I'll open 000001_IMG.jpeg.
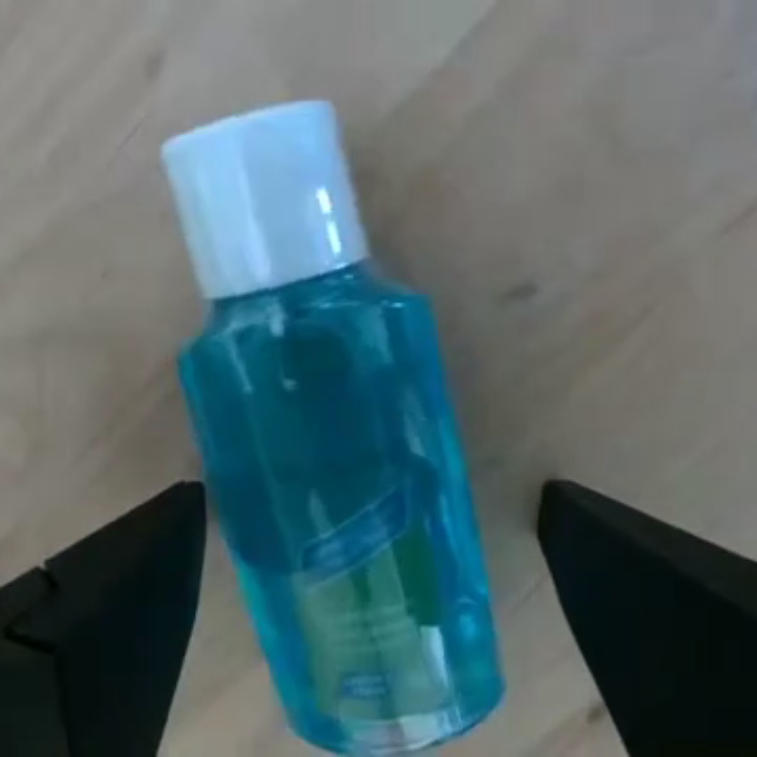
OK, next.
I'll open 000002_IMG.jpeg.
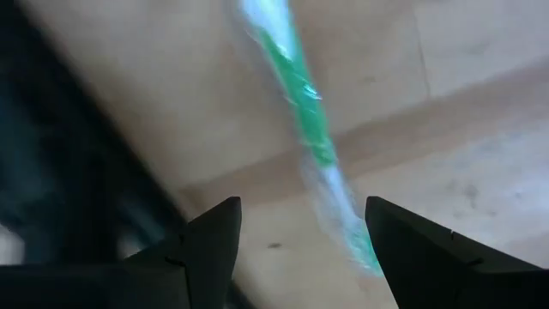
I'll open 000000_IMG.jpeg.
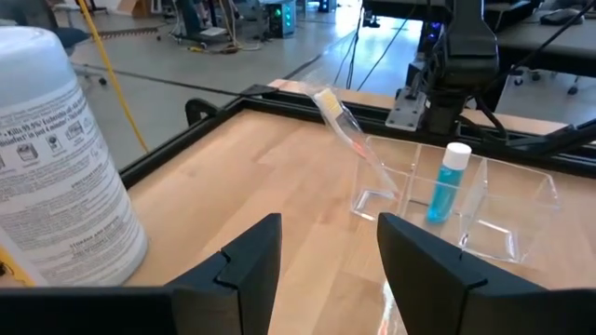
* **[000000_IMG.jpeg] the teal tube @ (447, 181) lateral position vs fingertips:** 14 centimeters right
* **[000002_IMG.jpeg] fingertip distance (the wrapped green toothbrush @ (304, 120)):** 4 centimeters
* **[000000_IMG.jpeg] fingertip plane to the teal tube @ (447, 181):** 19 centimeters
